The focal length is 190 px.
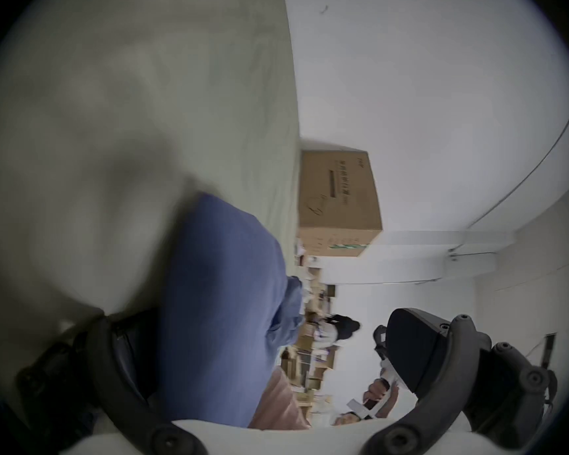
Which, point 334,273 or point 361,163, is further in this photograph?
point 334,273

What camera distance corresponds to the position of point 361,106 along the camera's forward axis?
0.882 metres

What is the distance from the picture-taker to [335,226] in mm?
999

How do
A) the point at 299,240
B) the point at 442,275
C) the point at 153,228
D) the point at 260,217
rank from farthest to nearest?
the point at 442,275 → the point at 299,240 → the point at 260,217 → the point at 153,228

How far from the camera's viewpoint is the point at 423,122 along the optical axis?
2.849 ft

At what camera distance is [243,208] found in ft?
0.712

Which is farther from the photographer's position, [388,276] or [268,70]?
[388,276]

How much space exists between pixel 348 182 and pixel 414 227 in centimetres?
186.9

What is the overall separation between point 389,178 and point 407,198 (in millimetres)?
438

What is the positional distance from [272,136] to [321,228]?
0.705 meters

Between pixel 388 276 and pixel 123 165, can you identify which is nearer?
pixel 123 165

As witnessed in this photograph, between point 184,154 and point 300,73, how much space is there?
98.3 centimetres

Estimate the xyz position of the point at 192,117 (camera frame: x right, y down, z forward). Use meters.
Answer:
(-0.066, -0.079, 0.109)

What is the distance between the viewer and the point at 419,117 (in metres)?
0.847

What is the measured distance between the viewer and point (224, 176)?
16.8 centimetres

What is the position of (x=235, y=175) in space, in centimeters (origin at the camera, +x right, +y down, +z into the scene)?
(-5.3, -5.6, 19.1)

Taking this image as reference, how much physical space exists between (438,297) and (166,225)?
176.86 inches

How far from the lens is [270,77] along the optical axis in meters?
0.340

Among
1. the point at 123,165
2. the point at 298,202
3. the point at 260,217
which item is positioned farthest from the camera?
the point at 298,202

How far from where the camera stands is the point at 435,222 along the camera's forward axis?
6.823 ft

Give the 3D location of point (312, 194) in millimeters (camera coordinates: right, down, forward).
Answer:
(165, -200, 1106)

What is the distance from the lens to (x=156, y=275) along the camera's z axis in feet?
0.276

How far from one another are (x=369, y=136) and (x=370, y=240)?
689 millimetres
